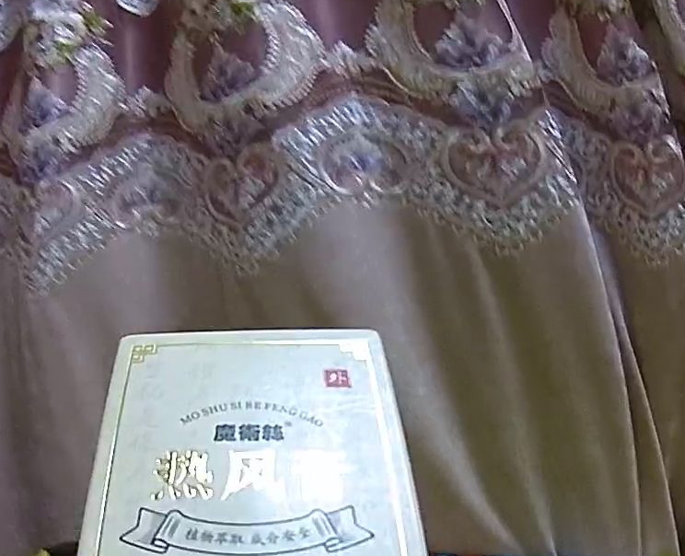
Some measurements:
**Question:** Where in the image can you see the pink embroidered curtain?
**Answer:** [358, 119]

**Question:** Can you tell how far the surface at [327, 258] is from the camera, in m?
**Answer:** 0.663 m.

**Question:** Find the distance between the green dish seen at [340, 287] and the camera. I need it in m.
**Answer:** Not visible.

